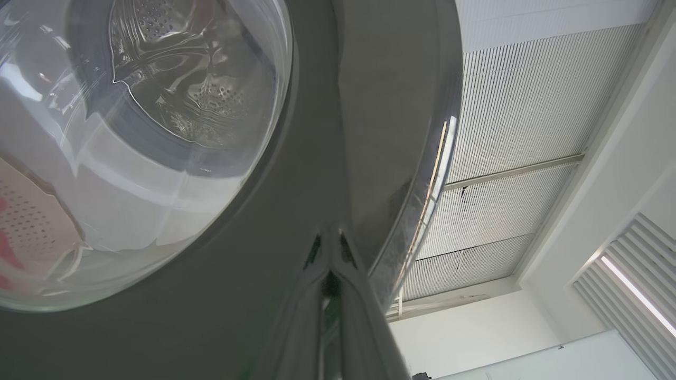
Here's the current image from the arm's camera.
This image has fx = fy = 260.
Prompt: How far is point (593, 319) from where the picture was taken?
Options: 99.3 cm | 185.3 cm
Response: 185.3 cm

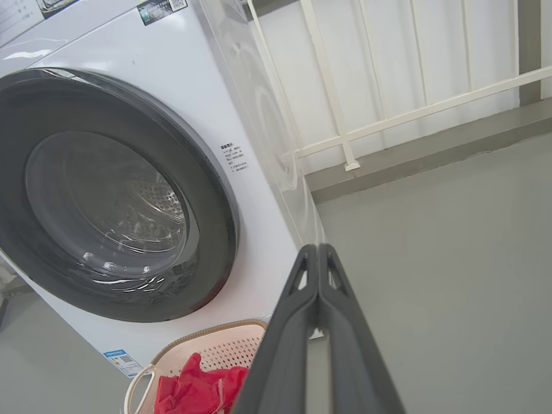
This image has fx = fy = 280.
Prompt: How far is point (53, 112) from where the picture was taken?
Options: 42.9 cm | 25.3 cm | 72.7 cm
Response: 42.9 cm

